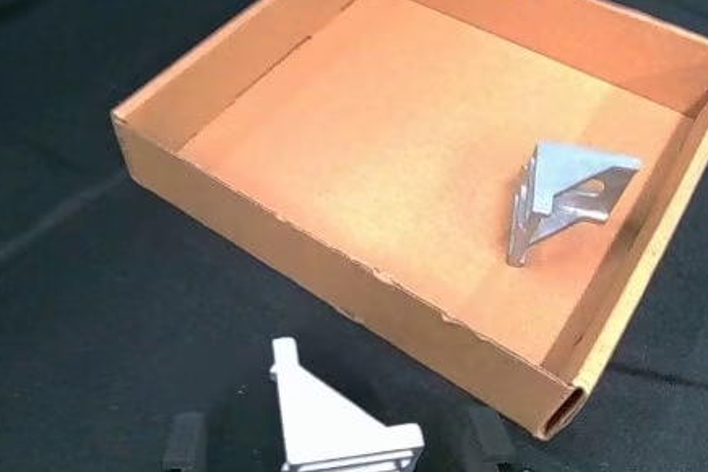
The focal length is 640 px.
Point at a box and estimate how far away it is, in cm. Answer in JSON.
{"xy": [349, 130], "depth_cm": 30.7}
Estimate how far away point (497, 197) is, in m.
0.282
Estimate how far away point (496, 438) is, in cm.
14.9
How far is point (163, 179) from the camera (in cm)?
26.9
